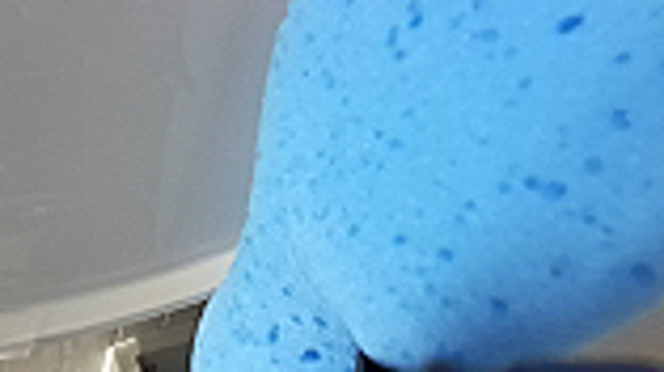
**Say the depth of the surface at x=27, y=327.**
Approximately 16.3 cm

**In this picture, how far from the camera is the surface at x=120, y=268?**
Approximately 18.3 cm

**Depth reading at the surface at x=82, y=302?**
Approximately 17.5 cm

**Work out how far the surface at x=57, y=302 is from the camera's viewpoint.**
Approximately 17.4 cm

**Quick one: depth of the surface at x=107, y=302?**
Approximately 17.9 cm

